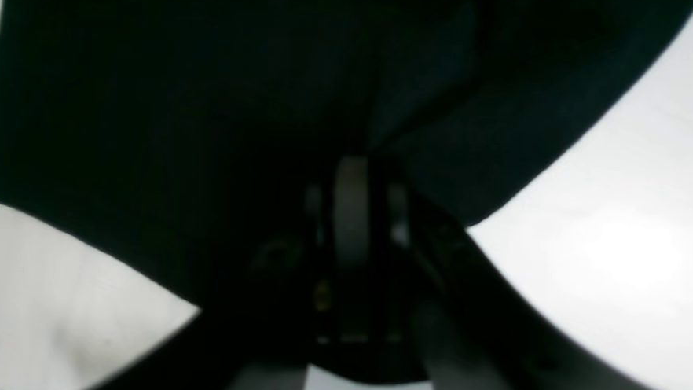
Need depth of the cloth there located at (258,85) from the camera. Give it in cm. 16.0
